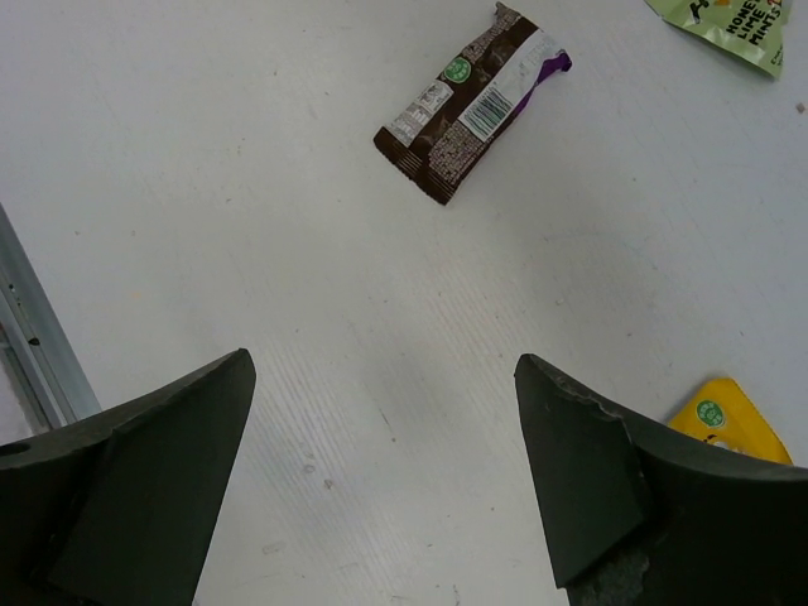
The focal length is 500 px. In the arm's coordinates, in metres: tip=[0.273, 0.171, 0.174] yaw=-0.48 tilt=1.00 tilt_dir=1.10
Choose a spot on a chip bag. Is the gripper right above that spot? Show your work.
Chip bag: pixel (720, 417)
Where the gripper would land: (398, 366)
Gap right in the picture ≈ 0.186 m
Gap up in the picture ≈ -0.028 m
Picture right, in the arm's axes = (cos(yaw), sin(yaw)) = (cos(-0.48), sin(-0.48)) = (0.887, -0.462)
Picture up, in the arm's axes = (-sin(yaw), cos(yaw)) = (0.462, 0.887)
Move = gap right · picture right + gap up · picture up = 0.186 · (0.887, -0.462) + (-0.028) · (0.462, 0.887) = (0.152, -0.111) m
Goal = tip + move = (0.273, 0.171) + (0.152, -0.111) = (0.425, 0.060) m
Length of the move = √(0.152² + (-0.111)²) = 0.188 m
Lined up (within 0.02 m)? 0.188 ≥ 0.02, so no
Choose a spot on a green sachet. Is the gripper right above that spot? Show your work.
Green sachet: pixel (741, 25)
Where the gripper would land: (398, 366)
Gap right in the picture ≈ 0.206 m
Gap up in the picture ≈ 0.205 m
Picture right, in the arm's axes = (cos(yaw), sin(yaw)) = (cos(-0.48), sin(-0.48)) = (0.887, -0.462)
Picture up, in the arm's axes = (-sin(yaw), cos(yaw)) = (0.462, 0.887)
Move = gap right · picture right + gap up · picture up = 0.206 · (0.887, -0.462) + 0.205 · (0.462, 0.887) = (0.277, 0.087) m
Goal = tip + move = (0.273, 0.171) + (0.277, 0.087) = (0.550, 0.258) m
Length of the move = √(0.277² + 0.087²) = 0.290 m
Lined up (within 0.02 m)? 0.290 ≥ 0.02, so no
